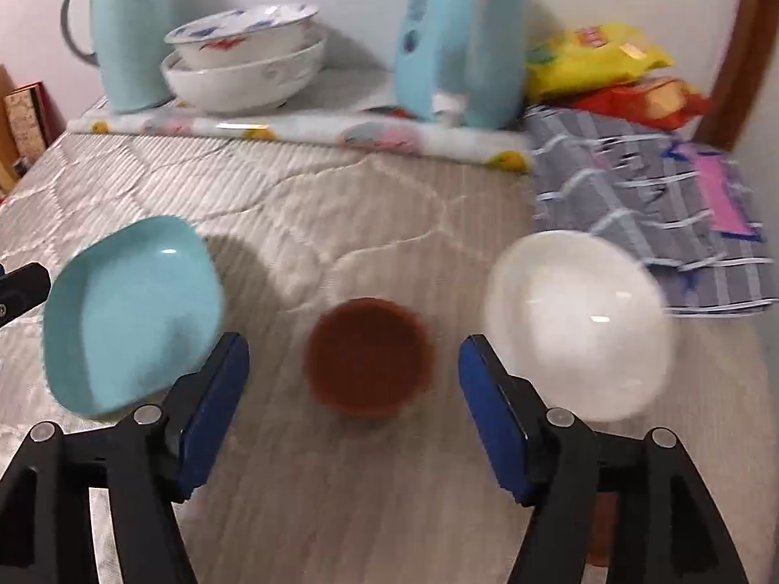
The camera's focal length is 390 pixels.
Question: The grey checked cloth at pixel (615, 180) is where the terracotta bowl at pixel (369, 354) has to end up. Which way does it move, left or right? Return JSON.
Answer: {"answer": "right"}

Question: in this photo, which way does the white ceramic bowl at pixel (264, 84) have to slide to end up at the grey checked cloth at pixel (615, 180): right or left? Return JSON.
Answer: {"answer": "right"}

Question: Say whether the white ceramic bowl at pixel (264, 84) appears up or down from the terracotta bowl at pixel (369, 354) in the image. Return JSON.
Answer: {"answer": "up"}

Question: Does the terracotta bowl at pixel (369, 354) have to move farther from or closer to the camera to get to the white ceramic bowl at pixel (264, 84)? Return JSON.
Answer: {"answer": "farther"}

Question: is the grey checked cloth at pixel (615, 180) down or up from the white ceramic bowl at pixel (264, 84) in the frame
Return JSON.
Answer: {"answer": "down"}

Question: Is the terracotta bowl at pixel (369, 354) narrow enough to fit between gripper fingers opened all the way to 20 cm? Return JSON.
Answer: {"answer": true}

